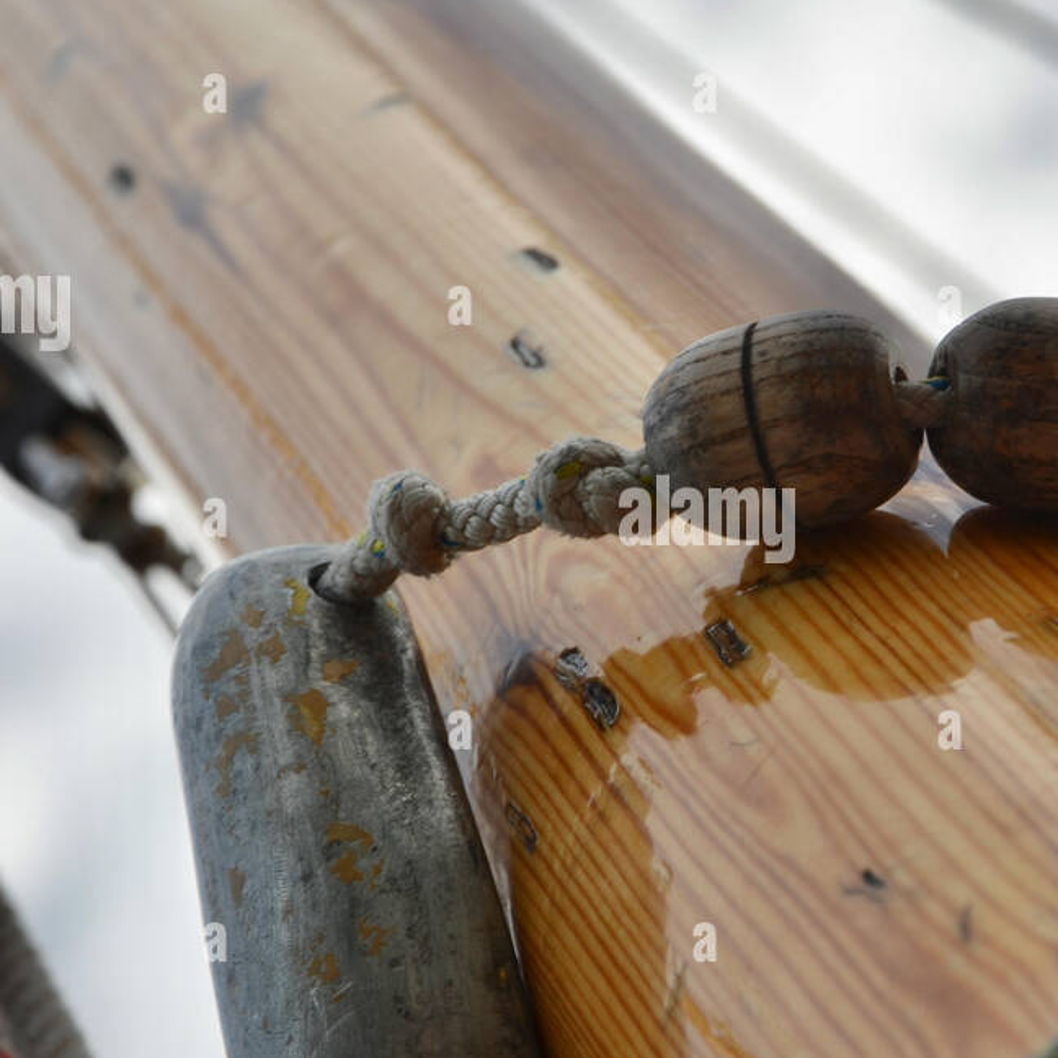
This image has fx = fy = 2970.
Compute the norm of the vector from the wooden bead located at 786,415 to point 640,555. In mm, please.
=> 47 millimetres
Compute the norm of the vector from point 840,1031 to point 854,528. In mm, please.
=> 103 millimetres
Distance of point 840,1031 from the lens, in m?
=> 0.439 metres
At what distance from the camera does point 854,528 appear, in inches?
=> 20.0 inches
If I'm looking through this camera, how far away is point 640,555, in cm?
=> 52.2 centimetres
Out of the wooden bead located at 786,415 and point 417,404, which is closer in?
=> the wooden bead located at 786,415
